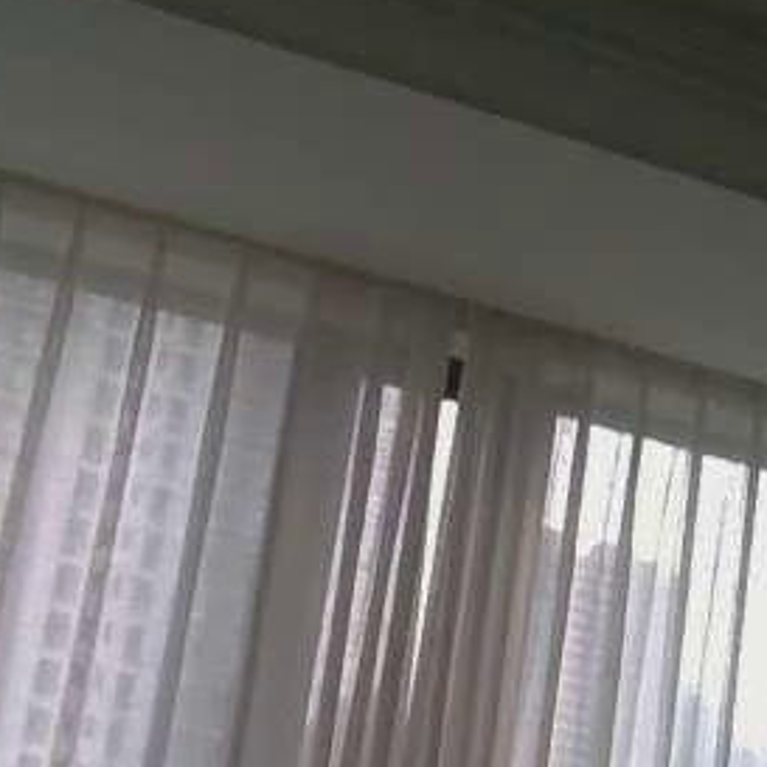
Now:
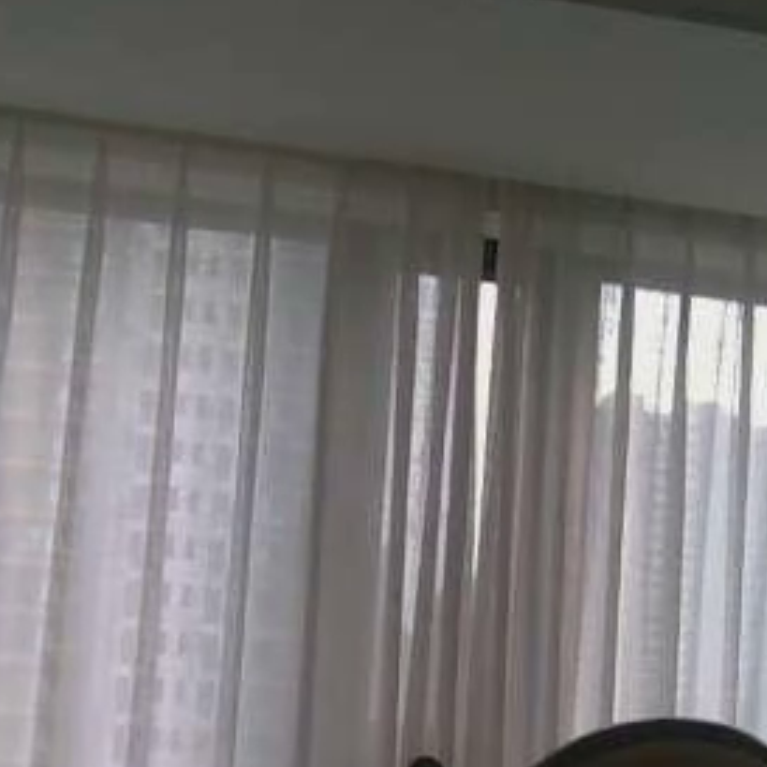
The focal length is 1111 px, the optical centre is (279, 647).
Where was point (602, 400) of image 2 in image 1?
[550, 528]
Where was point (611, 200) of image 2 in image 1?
[573, 337]
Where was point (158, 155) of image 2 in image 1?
[136, 236]
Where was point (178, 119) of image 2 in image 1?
[161, 202]
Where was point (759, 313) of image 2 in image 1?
[707, 461]
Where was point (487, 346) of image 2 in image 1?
[443, 462]
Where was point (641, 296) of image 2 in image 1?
[596, 431]
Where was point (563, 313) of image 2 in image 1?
[519, 438]
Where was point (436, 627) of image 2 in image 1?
[368, 738]
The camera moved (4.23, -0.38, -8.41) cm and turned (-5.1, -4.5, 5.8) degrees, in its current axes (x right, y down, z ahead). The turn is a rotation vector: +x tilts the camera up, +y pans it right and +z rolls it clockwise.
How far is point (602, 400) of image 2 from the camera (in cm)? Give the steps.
Match in image 1: (550, 528)
Lens distortion: small
With the camera's turn undone = (550, 528) rotated by (5.1, 4.5, -5.8) degrees = (630, 390)
Shift in x = 630 - 602 = 28 px
Pixels from centre = 630 - 279 = 351 px
Depth = (focal length × move right - pixels from centre × move ahead) / shift = (1111 × 4.23 - 351 × (-8.41)) / 28 = (4699.53 - (-2951.91)) / 28 = 7651.44 / 28 = 273.3 cm
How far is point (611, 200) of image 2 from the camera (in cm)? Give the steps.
Match in image 1: (573, 337)
Lens distortion: small
With the camera's turn undone = (573, 337) rotated by (5.1, 4.5, -5.8) degrees = (639, 184)
Shift in x = 639 - 611 = 28 px
Pixels from centre = 639 - 279 = 360 px
Depth = (focal length × move right - pixels from centre × move ahead) / shift = (1111 × 4.23 - 360 × (-8.41)) / 28 = (4699.53 - (-3027.6)) / 28 = 7727.13 / 28 = 276.0 cm
